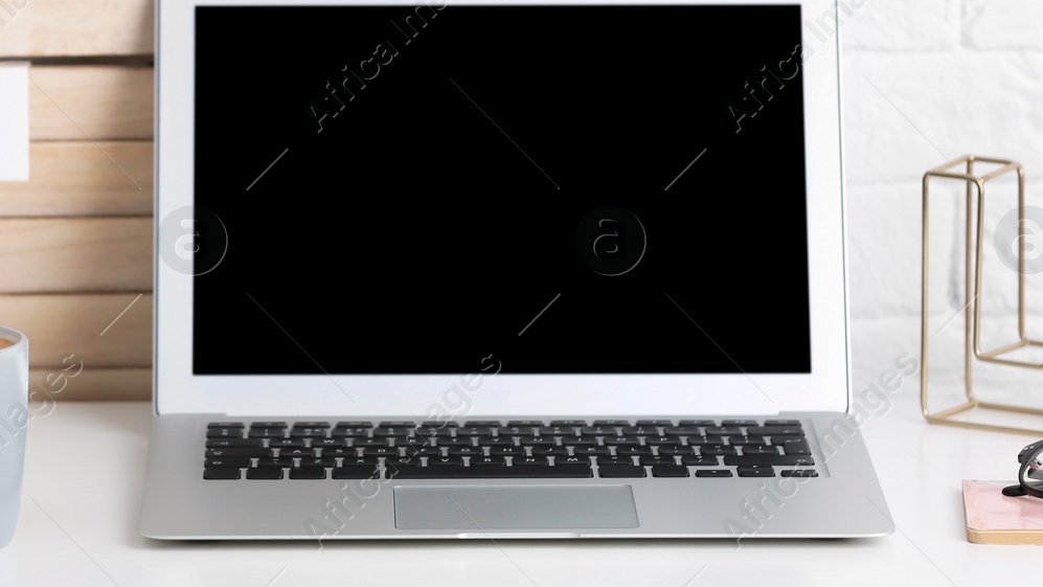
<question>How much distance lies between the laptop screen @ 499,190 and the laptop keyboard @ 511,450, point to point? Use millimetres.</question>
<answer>Approx. 130 millimetres</answer>
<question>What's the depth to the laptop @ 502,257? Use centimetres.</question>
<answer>Approx. 87.2 centimetres</answer>
